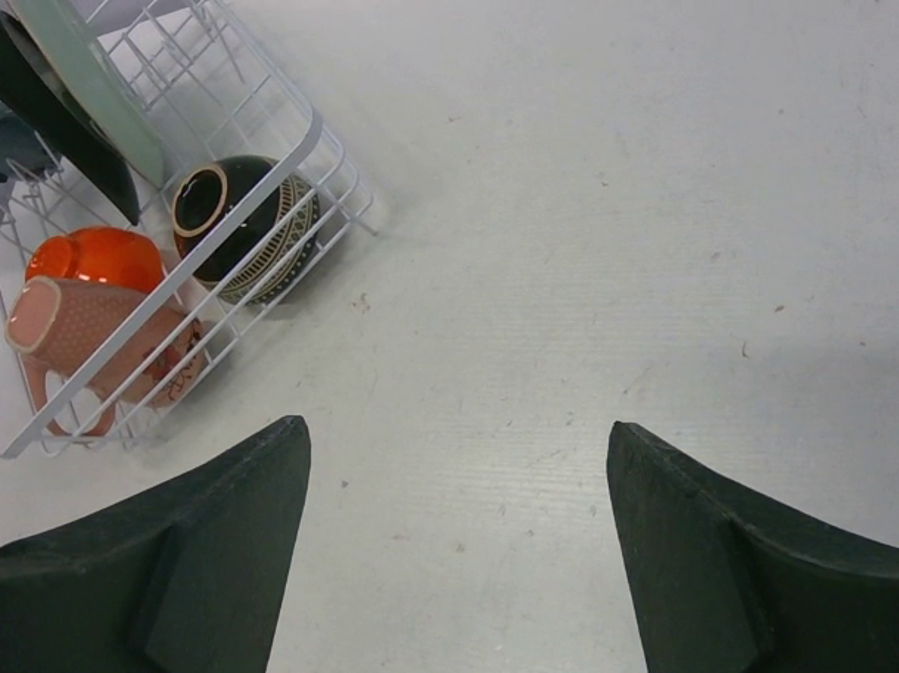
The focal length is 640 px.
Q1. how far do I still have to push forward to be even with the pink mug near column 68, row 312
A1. 19.2 centimetres

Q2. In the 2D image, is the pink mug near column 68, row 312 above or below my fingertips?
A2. above

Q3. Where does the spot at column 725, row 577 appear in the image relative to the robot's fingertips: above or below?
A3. below

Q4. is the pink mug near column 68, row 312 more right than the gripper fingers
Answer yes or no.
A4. no

